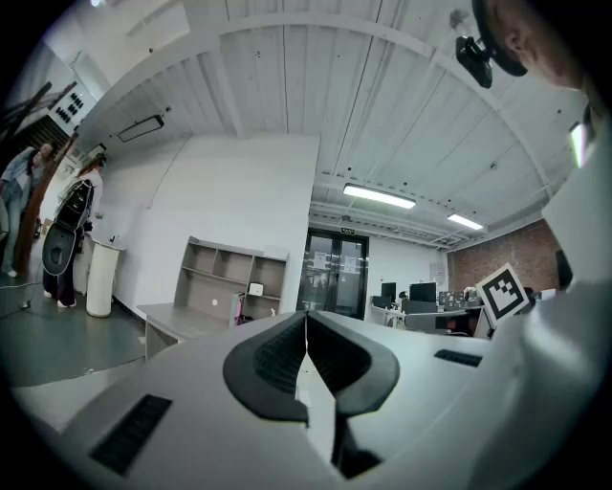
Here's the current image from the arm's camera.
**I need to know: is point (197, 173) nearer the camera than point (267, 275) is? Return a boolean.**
False

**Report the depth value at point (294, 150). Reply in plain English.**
I'd estimate 1.49 meters.

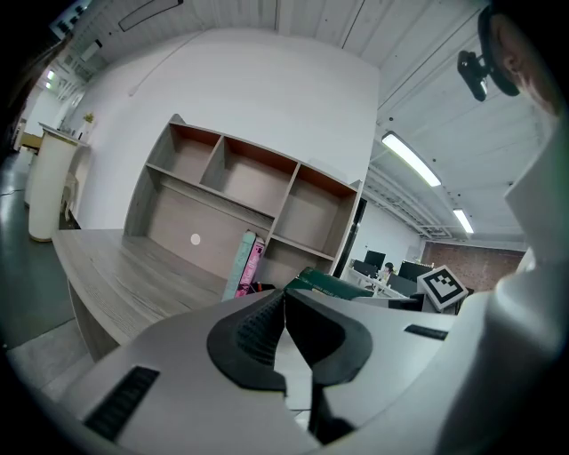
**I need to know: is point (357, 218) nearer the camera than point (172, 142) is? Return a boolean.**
False

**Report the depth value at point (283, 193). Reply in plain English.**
I'd estimate 0.57 meters.

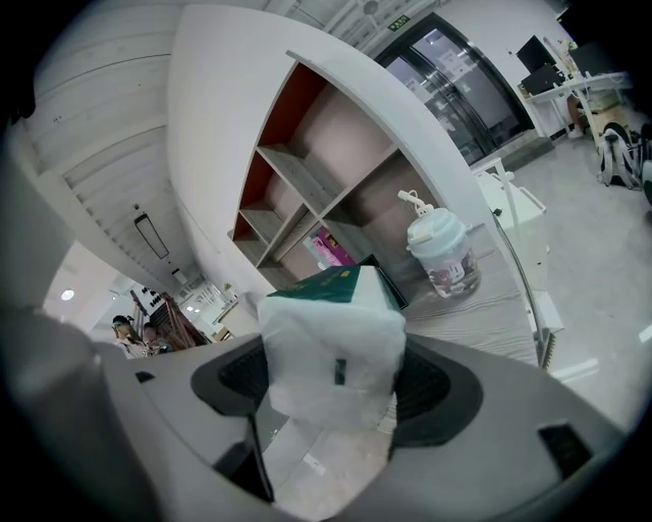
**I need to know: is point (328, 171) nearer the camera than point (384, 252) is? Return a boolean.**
True

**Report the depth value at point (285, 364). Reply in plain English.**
I'd estimate 0.06 meters.

